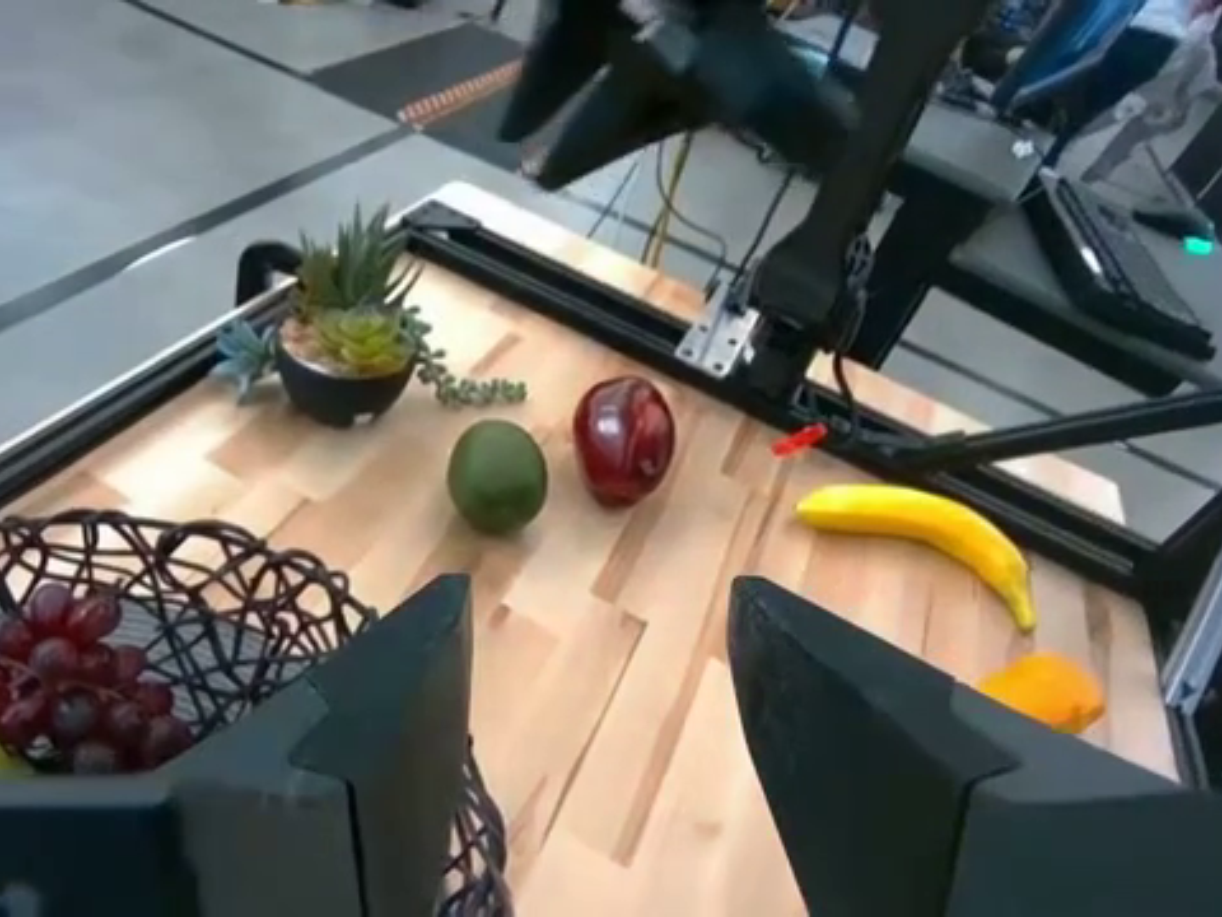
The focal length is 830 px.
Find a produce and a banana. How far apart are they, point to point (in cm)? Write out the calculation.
Produce: pixel (619, 419), depth: about 58.3 cm
Banana: pixel (846, 508), depth: about 64.4 cm
Offset across the image: about 19.6 cm
Depth offset = 64.4 - 58.3 = 6.1 cm
Straight-line distance = sqrt(offset across the image^2 + depth offset^2) = sqrt(19.6^2 + 6.1^2) = 20.5 cm
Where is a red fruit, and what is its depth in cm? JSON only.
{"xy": [54, 658], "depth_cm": 33.0}
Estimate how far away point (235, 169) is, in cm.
252.5
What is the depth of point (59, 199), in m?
2.191
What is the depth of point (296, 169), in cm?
261.8
